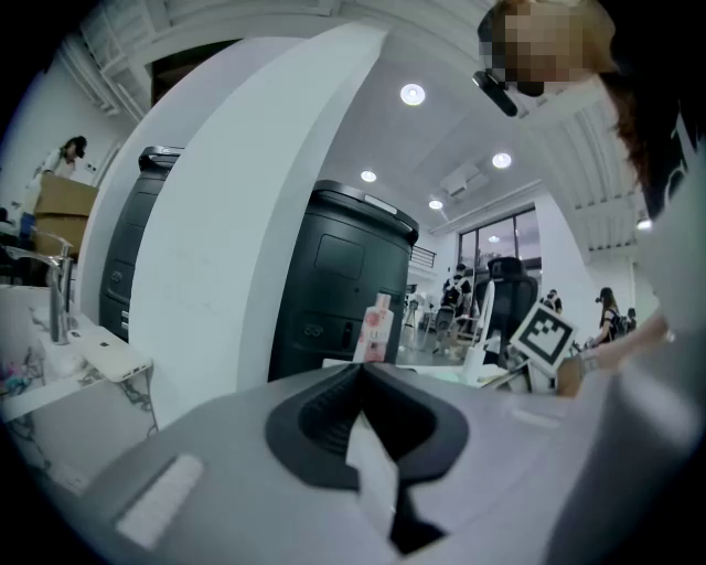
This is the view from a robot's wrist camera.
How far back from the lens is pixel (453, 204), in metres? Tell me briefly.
The estimated depth of pixel (453, 204) from the camera is 5.434 metres.
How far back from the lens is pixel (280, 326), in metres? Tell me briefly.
The estimated depth of pixel (280, 326) from the camera is 0.464 metres.
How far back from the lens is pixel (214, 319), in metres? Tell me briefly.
The estimated depth of pixel (214, 319) from the camera is 0.172 metres.
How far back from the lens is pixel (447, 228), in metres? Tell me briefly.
The estimated depth of pixel (447, 228) from the camera is 6.303 metres.
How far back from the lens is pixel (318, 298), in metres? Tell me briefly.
The estimated depth of pixel (318, 298) from the camera is 0.506 metres.
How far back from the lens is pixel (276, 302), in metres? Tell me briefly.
The estimated depth of pixel (276, 302) from the camera is 0.360 metres.
